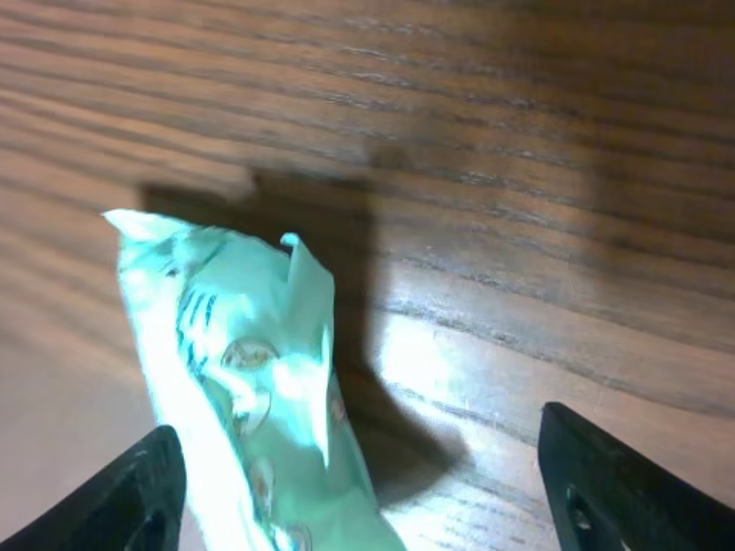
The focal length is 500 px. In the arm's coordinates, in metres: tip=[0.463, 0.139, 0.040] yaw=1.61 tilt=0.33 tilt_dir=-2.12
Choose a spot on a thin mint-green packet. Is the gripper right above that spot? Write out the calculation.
Thin mint-green packet: pixel (228, 299)
Spot straight below the gripper: (393, 353)
Offset right in the image ≈ -0.032 m
Offset up in the image ≈ 0.023 m
Image right, in the arm's axes = (cos(yaw), sin(yaw)) = (cos(1.61), sin(1.61)) = (-0.039, 0.999)
Image up, in the arm's axes = (-sin(yaw), cos(yaw)) = (-0.999, -0.039)
Move = offset right · image right + offset up · image up = -0.032 · (-0.039, 0.999) + 0.023 · (-0.999, -0.039) = (-0.022, -0.033) m
Target = tip + move = (0.463, 0.139) + (-0.022, -0.033) = (0.441, 0.106) m
Distance to move = √((-0.022)² + (-0.033)²) = 0.040 m
Lined up (within 0.02 m)? 0.040 ≥ 0.02, so no
